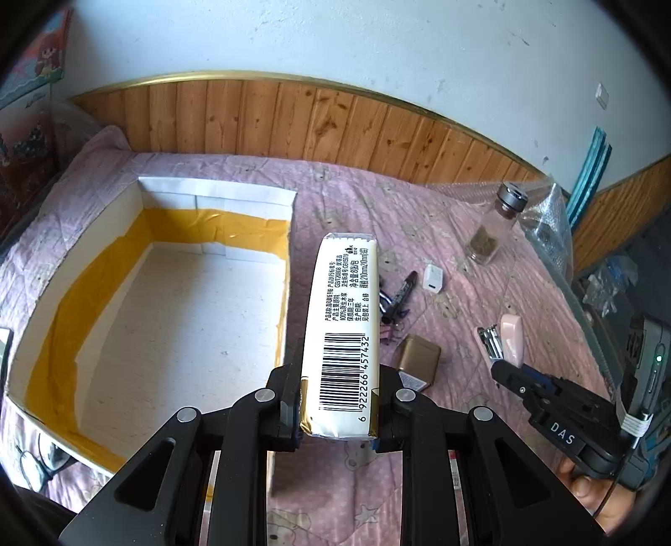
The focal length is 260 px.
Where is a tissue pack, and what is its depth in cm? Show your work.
Pixel: (342, 332)
Opposite edges: (305, 334), (377, 337)
Apparent span = √((377 − 305)² + (337 − 334)²) = 72 px
Physical span ≈ 2.3 cm
Depth = focal length × physical span ÷ apparent span = 260 × 2.3 ÷ 72 = 8.3 cm
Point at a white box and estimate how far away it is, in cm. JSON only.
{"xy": [188, 322], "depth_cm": 26.9}
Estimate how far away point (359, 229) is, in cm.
47.1
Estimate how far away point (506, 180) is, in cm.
68.2
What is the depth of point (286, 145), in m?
0.60
